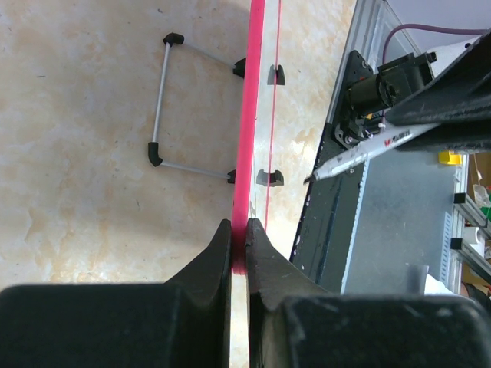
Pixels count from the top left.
the marker seen at (385, 141) left/right from fingers (cm; count left as positive) = -7.5
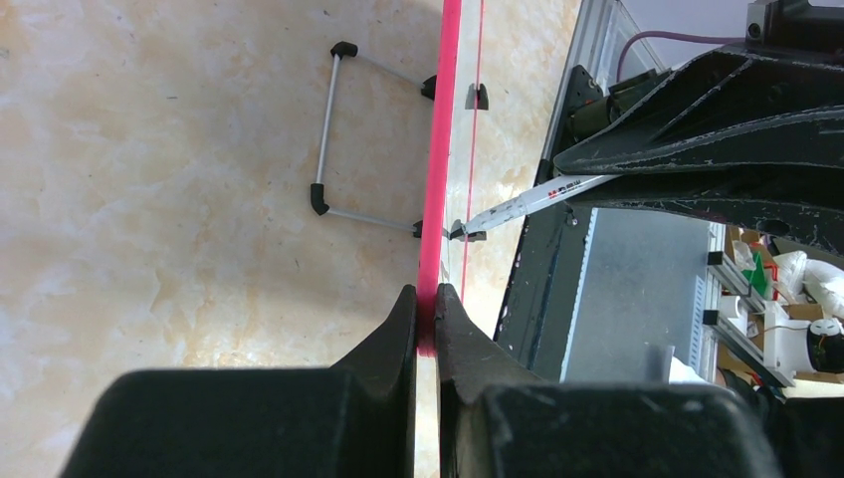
the white marker seen at (563, 186) left/right from fingers (cm; count left as positive) = -5.8
